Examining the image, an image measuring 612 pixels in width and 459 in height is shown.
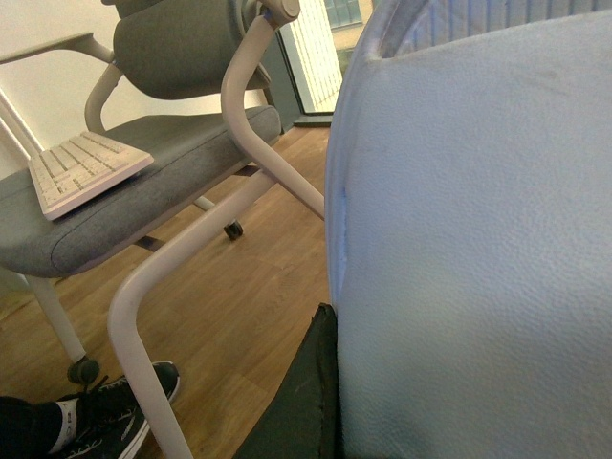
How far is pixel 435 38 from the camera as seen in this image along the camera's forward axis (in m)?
0.08

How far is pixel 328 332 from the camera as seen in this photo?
78 millimetres

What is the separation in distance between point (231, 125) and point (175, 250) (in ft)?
0.57

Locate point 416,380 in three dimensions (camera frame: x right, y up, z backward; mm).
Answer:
(19, -25, -66)

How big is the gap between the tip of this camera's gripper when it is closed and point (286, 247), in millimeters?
972

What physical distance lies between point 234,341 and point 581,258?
0.80m

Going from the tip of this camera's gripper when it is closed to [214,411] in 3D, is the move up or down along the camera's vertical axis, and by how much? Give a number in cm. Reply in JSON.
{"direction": "down", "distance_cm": 29.3}

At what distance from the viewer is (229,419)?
656 mm

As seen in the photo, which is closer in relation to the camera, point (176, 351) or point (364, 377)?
point (364, 377)

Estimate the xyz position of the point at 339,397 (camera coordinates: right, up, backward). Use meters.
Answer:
(0.006, -0.030, -0.070)

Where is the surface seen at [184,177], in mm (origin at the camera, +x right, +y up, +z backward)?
(-158, 75, -496)

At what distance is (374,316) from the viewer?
2.80 inches

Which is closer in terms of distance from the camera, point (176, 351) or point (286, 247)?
point (176, 351)

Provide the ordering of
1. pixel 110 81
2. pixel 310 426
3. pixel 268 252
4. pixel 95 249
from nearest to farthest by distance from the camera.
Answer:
pixel 310 426 → pixel 95 249 → pixel 110 81 → pixel 268 252

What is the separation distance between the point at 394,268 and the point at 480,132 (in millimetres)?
27

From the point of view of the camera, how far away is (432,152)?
6.8 cm

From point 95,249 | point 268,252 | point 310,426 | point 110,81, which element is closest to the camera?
point 310,426

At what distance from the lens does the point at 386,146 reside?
0.242ft

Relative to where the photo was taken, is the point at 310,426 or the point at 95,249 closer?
the point at 310,426

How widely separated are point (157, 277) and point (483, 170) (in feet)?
1.49

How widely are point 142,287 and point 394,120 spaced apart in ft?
1.44

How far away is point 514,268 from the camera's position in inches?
2.39

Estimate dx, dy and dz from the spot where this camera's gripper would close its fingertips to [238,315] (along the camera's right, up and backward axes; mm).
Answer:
(-163, -162, -774)

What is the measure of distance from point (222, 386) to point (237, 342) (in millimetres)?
104

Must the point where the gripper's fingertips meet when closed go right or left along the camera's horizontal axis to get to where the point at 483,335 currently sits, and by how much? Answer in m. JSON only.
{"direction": "right", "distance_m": 0.020}

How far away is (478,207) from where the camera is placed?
0.06 m

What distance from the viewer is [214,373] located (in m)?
0.75
